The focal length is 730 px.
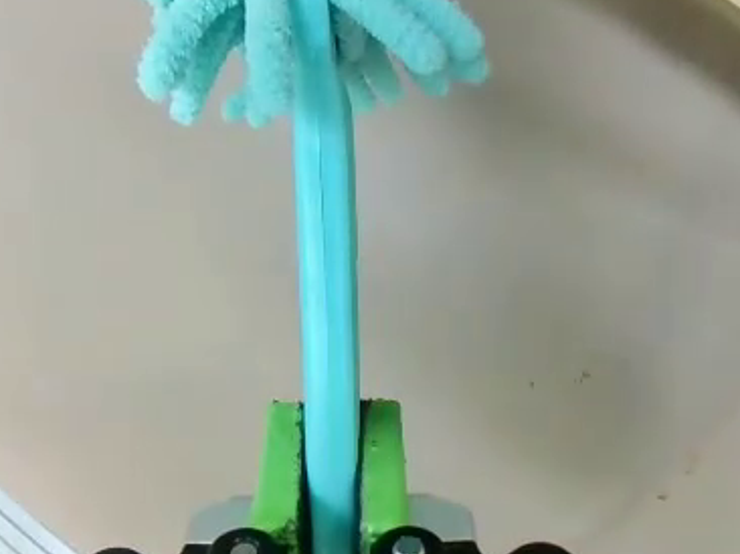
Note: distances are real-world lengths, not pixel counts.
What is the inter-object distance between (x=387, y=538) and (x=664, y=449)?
0.297 metres

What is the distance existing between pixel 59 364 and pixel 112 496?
9.0cm

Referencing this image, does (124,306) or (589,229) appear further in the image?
(124,306)

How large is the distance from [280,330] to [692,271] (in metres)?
0.216

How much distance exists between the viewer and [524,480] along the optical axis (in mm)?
371

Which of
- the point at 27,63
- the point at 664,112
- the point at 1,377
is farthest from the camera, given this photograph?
the point at 1,377

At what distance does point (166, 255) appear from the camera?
1.297 feet

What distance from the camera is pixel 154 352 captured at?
40.6 cm

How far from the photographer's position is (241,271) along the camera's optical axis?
0.387 m

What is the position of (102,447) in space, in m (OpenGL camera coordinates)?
(-0.165, -0.107, -0.425)

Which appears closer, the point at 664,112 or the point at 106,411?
the point at 664,112

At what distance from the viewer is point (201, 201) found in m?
0.386

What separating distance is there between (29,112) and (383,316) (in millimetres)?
246

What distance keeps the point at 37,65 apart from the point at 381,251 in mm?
237

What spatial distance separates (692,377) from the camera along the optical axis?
0.345 meters

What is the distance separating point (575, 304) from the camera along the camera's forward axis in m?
0.352

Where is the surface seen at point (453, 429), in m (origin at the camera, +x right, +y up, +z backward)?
(0.044, -0.080, -0.375)

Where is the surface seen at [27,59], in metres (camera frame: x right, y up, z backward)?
(-0.207, 0.132, -0.397)

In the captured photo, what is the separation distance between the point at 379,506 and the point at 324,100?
0.222 ft

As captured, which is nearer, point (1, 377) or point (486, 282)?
point (486, 282)

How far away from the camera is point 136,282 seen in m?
0.402

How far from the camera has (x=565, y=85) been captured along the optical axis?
337mm

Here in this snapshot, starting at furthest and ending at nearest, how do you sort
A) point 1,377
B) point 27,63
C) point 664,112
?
1. point 1,377
2. point 27,63
3. point 664,112
